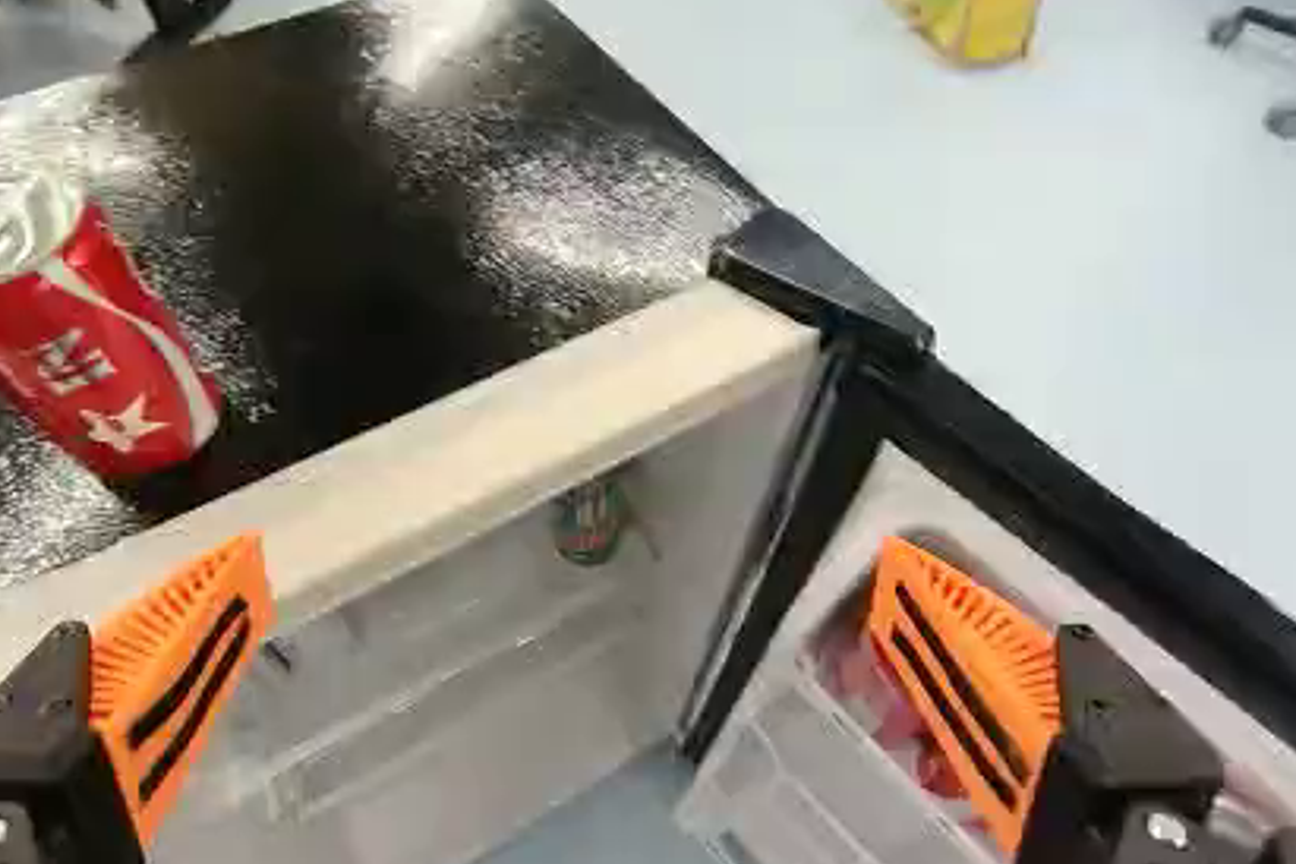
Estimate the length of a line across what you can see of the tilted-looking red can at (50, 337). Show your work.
Real span ≈ 6.1 cm
Edge pixels: (2, 386), (132, 257)
Span in pixels = sqrt((132 - 2)^2 + (386 - 257)^2) = 183 px
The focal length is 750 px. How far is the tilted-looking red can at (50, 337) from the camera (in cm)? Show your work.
Distance = focal length * real span / span in pixels = 750 * 6.1 / 183 = 25.0 cm
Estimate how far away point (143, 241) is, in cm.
37.7
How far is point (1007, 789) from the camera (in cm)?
12.5
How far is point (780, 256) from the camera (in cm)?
33.8
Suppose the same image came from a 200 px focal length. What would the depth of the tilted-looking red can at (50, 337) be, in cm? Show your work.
Distance = focal length * real span / span in pixels = 200 * 6.1 / 183 = 6.7 cm
